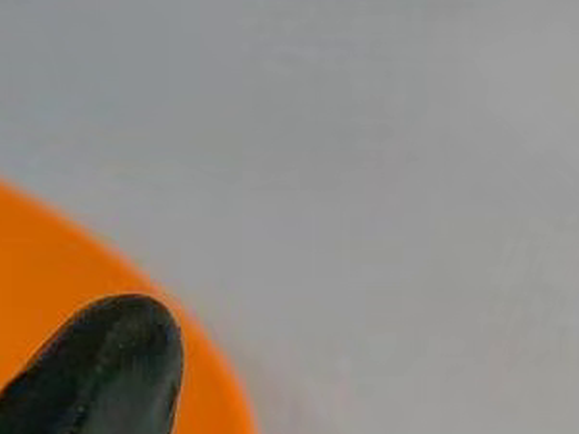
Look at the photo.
Depth to the surface at (556, 377), please. Give it in m.
Answer: 0.205 meters
Guess how far the surface at (297, 352) is from the lens. Give it in m.
Answer: 0.196 meters
checking depth order, the surface at (83, 431) or the surface at (466, 409) nearer the camera?
Answer: The surface at (83, 431)
How far away does the surface at (74, 275) sit from the point where this was shot, in m?
Answer: 0.197 meters
Camera-to-surface at (497, 400) range, in m?
Answer: 0.195 meters
Is the surface at (106, 252) in excess of 0.45 meters from the lens?
Answer: Nope
